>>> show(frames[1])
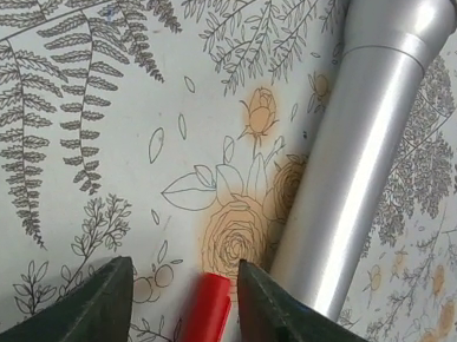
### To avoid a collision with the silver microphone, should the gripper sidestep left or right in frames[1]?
left

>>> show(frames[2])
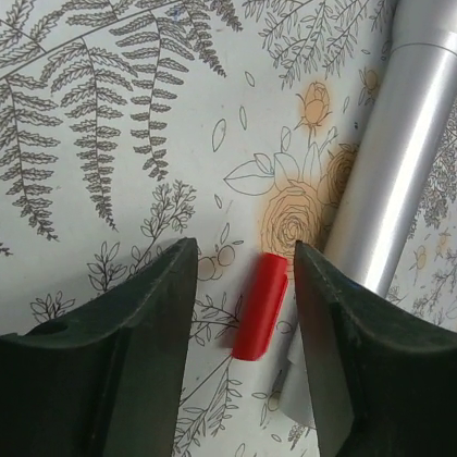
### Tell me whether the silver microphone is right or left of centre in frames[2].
right

